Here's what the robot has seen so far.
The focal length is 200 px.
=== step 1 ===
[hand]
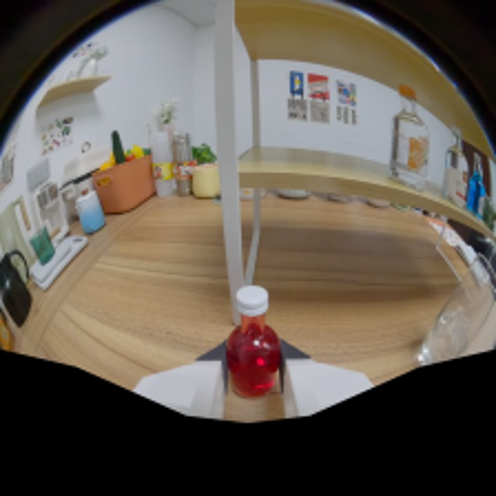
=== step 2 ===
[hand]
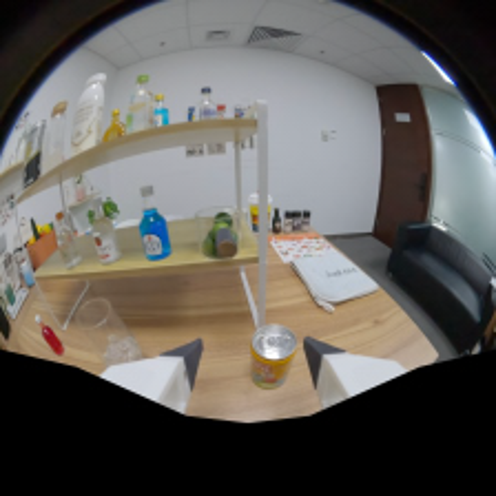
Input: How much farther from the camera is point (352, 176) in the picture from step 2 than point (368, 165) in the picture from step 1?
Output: 197.5 centimetres
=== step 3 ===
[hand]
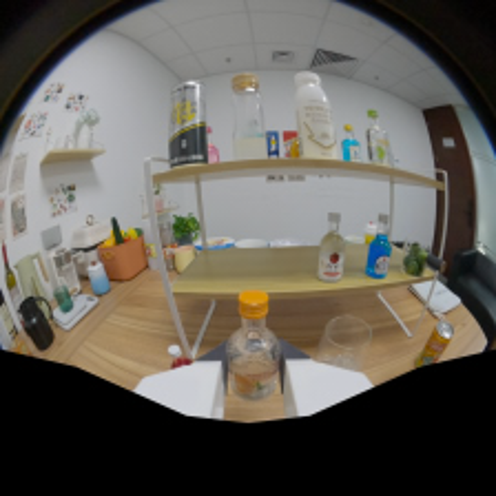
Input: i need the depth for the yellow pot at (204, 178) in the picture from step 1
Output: 49.6 centimetres
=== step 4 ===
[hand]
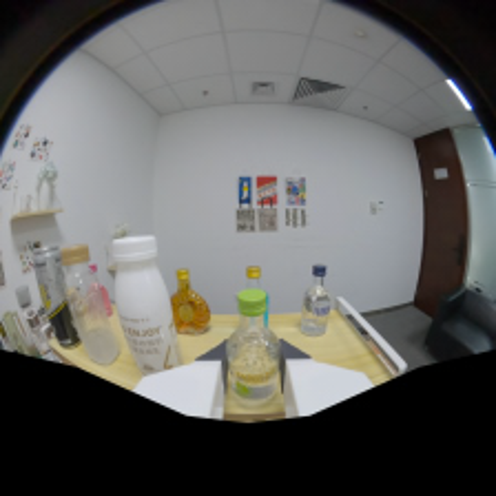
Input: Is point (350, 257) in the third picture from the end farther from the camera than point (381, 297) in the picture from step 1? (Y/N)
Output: Y
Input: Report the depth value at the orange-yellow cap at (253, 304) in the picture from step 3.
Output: 9.5 centimetres
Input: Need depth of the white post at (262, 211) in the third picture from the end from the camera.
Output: 22.3 centimetres
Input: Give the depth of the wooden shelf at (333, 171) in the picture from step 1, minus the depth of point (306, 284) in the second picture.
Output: -31.7 centimetres
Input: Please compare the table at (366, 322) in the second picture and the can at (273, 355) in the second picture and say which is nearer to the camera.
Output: the can
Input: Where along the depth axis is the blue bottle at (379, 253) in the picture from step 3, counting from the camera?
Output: 24.1 centimetres
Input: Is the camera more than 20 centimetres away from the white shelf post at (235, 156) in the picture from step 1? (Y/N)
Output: N
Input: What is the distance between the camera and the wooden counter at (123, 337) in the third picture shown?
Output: 35.6 centimetres
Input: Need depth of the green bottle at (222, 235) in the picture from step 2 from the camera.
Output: 20.0 centimetres
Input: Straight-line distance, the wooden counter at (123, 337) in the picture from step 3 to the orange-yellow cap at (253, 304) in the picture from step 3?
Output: 44.2 centimetres
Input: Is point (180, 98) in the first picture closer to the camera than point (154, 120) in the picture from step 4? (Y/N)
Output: Y
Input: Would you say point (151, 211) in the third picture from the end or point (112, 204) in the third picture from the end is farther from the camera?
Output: point (112, 204) in the third picture from the end
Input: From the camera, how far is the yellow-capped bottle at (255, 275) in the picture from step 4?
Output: 23.8 centimetres
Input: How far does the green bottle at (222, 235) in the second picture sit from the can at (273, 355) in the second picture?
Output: 14.1 centimetres
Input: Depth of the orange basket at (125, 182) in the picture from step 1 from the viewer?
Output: 44.0 centimetres
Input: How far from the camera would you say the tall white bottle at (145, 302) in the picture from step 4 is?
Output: 13.0 centimetres
